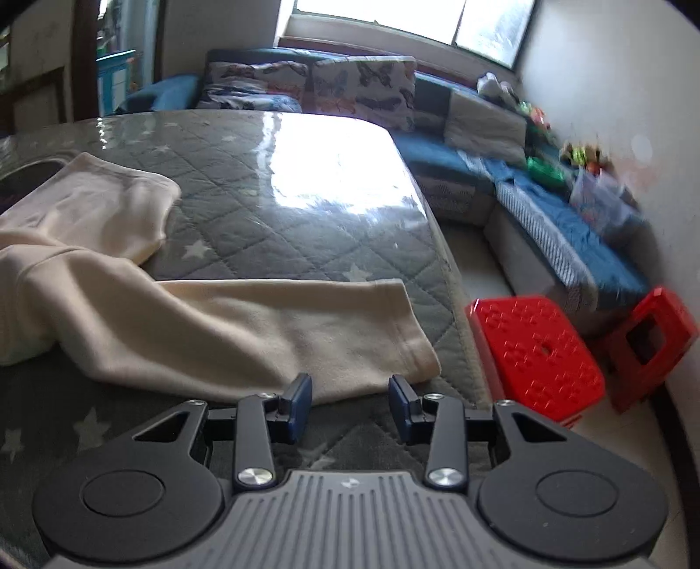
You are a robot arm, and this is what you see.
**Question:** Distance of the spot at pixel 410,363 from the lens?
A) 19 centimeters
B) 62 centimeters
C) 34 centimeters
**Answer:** A

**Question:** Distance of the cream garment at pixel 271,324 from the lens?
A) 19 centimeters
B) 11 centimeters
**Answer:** A

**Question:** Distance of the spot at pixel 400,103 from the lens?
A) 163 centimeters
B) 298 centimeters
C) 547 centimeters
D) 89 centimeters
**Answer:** A

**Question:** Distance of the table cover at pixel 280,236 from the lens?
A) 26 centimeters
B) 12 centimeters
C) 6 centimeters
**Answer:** A

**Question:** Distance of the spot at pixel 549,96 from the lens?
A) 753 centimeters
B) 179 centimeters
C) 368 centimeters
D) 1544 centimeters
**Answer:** B

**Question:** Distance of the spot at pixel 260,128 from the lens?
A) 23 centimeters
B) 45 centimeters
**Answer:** B

